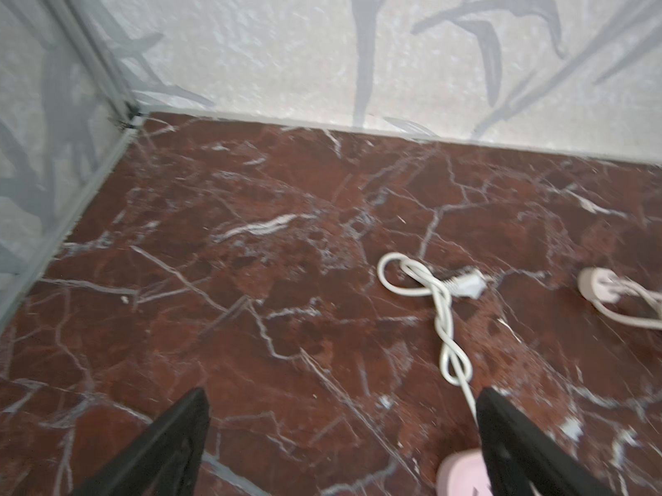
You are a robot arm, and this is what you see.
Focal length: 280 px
The enclosure wall at pixel 13,172 and the pink socket block at pixel 461,470 are 56 cm apart.
The spot at 454,110 and the spot at 255,57 are 32 cm apart.
The spot at 629,69 and the spot at 63,359 are 75 cm apart.
